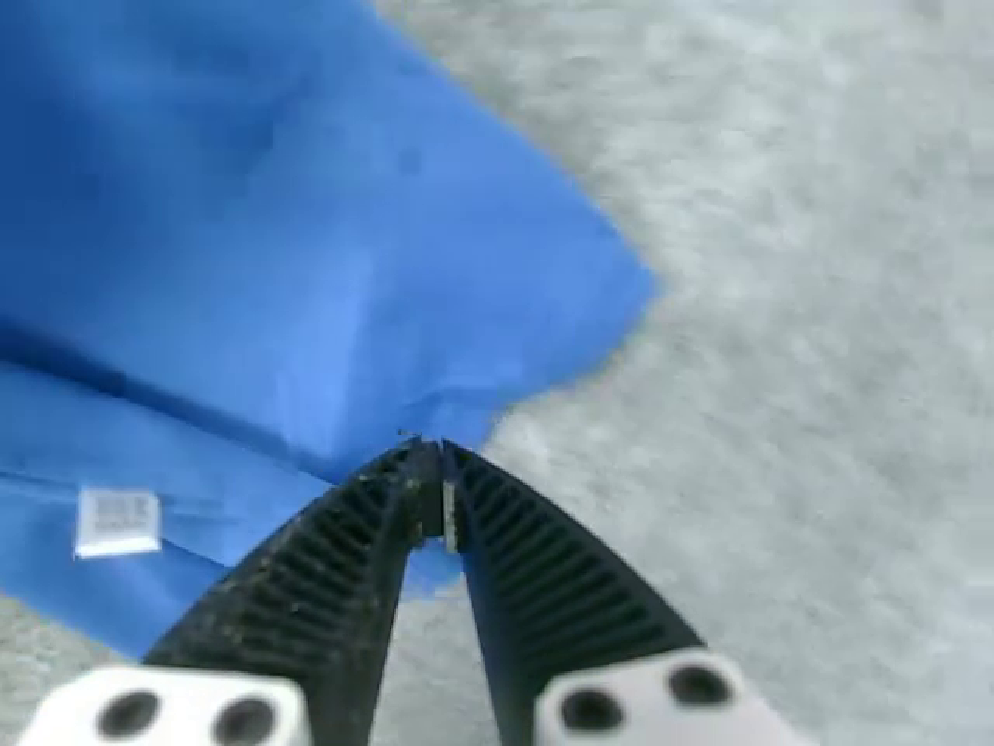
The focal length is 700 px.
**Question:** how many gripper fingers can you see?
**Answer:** two

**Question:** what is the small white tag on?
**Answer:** it's on the blue fabric.

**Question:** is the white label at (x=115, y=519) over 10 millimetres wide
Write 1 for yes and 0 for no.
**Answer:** 1

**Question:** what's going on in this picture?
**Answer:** a black and white gripper is closed at the edge of a piece of blue fabric lying on a grey, carpet-like surface.

